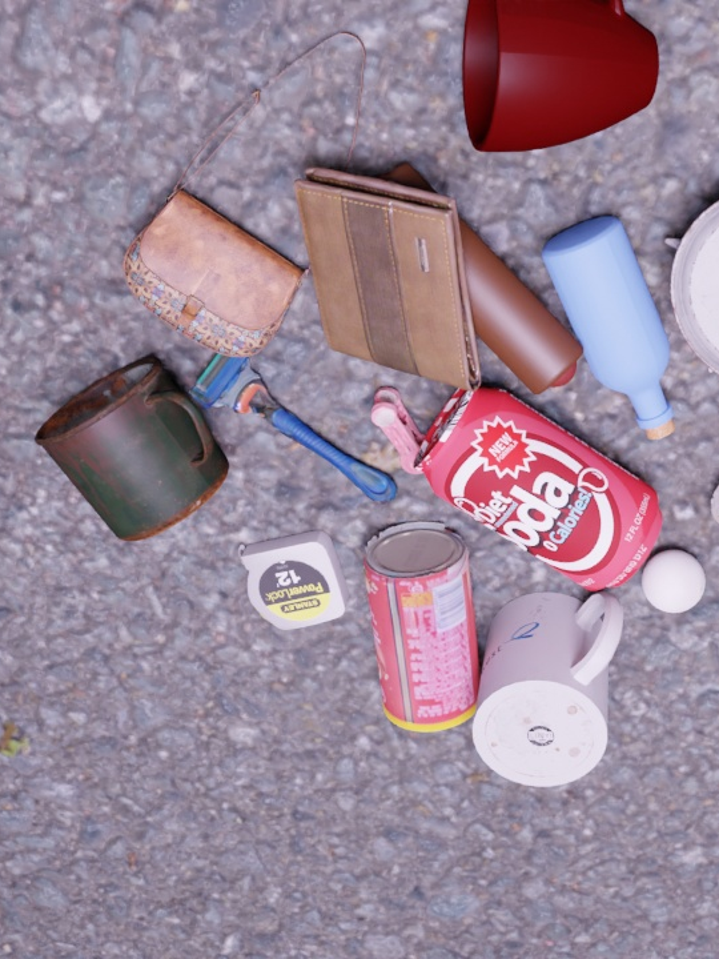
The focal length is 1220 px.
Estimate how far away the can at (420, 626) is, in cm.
79.3
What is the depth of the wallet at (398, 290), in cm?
67.3
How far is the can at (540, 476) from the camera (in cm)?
73.4
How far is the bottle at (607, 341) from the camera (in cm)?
70.0
